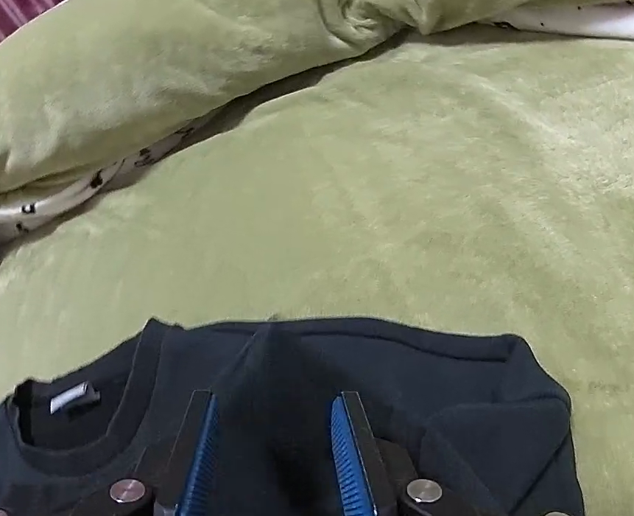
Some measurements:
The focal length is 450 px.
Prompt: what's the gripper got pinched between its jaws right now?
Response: nothing

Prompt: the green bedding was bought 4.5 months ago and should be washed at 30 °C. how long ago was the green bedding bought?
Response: the green bedding was bought 4.5 months ago.

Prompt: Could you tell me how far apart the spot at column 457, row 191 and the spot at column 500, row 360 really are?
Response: 5 inches.

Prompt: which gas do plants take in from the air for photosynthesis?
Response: carbon dioxide

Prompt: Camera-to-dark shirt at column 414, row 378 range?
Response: 8 inches.

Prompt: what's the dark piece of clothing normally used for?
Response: wearing on your upper body

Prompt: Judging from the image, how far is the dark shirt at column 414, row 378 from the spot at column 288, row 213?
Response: 7 inches.

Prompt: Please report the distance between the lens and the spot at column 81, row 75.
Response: 17 inches.

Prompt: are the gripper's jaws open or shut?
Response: open

